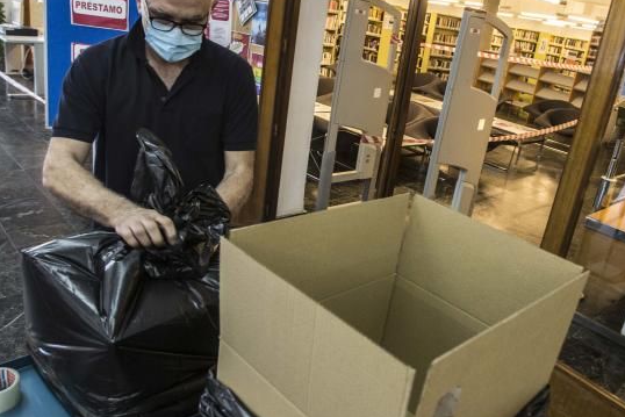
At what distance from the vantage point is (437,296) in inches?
40.9

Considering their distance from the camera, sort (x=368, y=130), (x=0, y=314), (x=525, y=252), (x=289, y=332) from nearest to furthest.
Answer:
(x=289, y=332), (x=525, y=252), (x=0, y=314), (x=368, y=130)

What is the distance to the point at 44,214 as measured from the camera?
3.85 metres

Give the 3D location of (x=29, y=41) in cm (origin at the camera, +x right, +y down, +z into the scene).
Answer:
(-311, -186, 595)

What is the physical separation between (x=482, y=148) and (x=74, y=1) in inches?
109

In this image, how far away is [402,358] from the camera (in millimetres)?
1164

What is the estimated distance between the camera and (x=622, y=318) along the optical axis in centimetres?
319

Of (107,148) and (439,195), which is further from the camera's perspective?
(439,195)

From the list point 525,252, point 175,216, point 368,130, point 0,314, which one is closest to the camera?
point 525,252

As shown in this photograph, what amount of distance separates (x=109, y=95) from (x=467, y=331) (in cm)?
130

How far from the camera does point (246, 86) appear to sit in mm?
1827

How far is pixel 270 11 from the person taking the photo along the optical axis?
340 centimetres

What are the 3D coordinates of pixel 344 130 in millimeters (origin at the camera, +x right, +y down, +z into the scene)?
(383, -875, 5715)

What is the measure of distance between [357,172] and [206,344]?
4.11 m

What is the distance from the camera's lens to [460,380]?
1.91ft

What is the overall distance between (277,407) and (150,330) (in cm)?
35

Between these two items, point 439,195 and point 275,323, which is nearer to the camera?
point 275,323

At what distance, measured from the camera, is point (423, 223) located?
1036 millimetres

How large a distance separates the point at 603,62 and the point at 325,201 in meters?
2.19

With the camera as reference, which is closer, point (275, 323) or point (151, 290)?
point (275, 323)

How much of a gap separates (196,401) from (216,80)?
1.06 meters

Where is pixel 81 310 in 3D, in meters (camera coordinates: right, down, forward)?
(-0.41, 0.19, 0.97)

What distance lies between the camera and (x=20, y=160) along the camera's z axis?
4794 mm
